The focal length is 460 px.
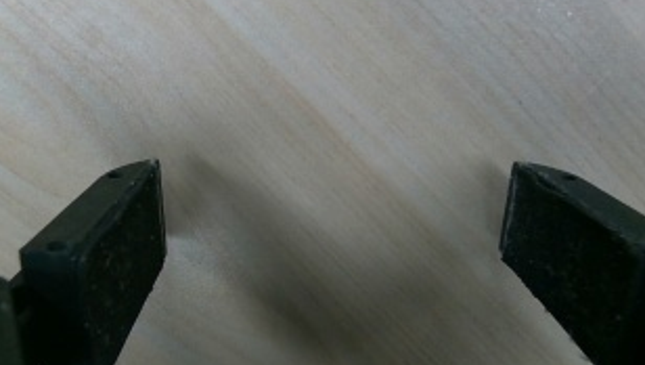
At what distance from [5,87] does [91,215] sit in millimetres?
61

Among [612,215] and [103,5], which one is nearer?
[612,215]

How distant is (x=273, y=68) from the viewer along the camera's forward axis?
0.102m

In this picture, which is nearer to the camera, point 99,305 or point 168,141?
point 99,305

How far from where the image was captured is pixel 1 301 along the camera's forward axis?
5.4cm

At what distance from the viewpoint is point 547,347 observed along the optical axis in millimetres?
124

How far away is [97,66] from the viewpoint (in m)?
0.101

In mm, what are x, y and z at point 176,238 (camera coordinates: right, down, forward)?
(-37, 14, 113)

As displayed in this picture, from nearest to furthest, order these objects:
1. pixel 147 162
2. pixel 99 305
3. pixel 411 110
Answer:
1. pixel 99 305
2. pixel 147 162
3. pixel 411 110

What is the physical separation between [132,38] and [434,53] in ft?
0.225

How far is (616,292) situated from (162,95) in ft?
0.308

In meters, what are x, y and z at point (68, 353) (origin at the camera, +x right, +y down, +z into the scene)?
(-0.034, 0.023, 0.060)

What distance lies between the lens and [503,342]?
0.123 meters

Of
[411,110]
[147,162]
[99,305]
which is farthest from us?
[411,110]

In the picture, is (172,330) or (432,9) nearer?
(432,9)

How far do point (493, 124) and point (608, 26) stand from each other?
32 mm

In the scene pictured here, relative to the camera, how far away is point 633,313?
0.067 meters

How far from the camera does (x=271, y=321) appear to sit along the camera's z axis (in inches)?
4.73

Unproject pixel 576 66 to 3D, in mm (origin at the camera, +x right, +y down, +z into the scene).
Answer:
(57, -26, 104)

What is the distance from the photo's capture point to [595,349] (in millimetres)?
74

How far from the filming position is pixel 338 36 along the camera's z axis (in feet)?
0.331

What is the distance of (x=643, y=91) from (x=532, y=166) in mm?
41
